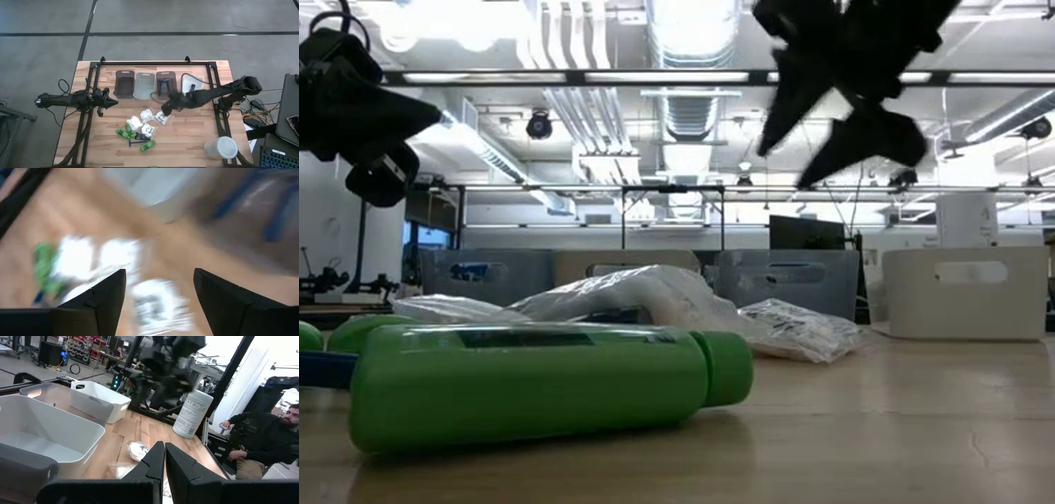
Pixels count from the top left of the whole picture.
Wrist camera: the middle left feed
(1) Is the packets at <156, 303> out past 0.28 m from the camera? Yes or no?
Solution: no
(2) What distance separates the spot at pixel <259, 268> from the camera? Measure in meters.
Solution: 0.201 m
(3) What's the camera's distance to the spot at pixel <128, 317>? Measure in meters.
Solution: 0.248 m
(4) Out of the spot at pixel <101, 214> and the spot at pixel <231, 233>, which one is the farther away?
Solution: the spot at pixel <101, 214>
(5) which one is more distant the spot at pixel <152, 179> or the spot at pixel <187, 321>
Solution: the spot at pixel <152, 179>
(6) Give the 3D distance separating the packets at <156, 303> and the spot at pixel <187, 321>. Measure in meters.
Solution: 0.049 m
(7) Checking: how far is the spot at pixel <125, 185> from my camera right now? Measure in meters.
Solution: 0.321 m
